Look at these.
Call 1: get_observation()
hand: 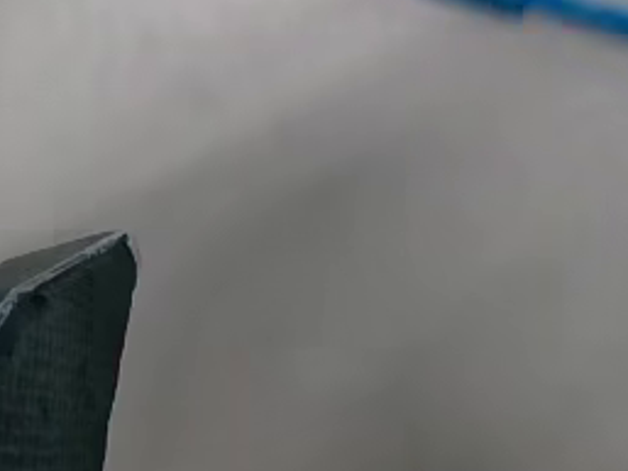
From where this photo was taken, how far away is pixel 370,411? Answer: about 12.4 cm
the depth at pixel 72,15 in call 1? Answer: about 19.9 cm
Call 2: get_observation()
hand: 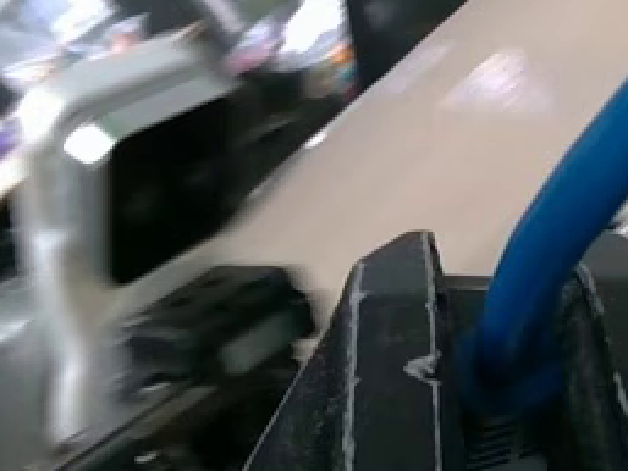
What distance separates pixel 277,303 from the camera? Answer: about 22.6 cm
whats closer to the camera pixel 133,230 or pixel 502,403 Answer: pixel 502,403
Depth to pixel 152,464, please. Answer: about 20.0 cm
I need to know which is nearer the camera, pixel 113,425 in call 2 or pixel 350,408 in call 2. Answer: pixel 350,408 in call 2
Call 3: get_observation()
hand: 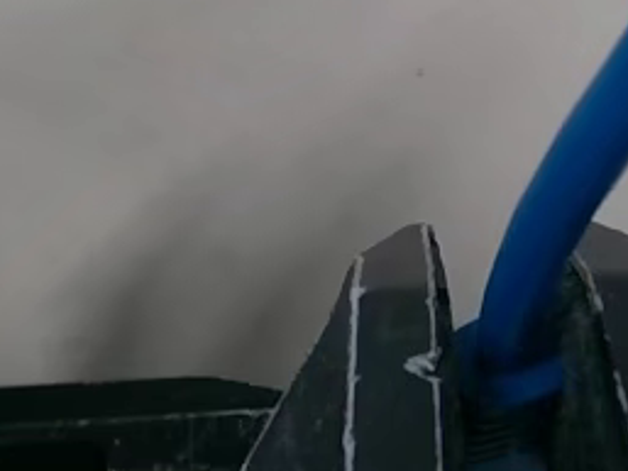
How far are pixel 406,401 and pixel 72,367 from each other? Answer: about 9.1 cm
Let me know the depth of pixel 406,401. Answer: about 6.8 cm
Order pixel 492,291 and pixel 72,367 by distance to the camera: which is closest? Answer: pixel 492,291
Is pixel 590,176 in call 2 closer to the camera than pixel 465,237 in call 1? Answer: yes
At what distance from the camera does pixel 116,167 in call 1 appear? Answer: about 16.7 cm
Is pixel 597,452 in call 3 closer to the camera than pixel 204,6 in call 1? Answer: yes
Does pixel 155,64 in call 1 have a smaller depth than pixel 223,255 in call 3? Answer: no
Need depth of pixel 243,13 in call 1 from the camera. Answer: about 19.3 cm
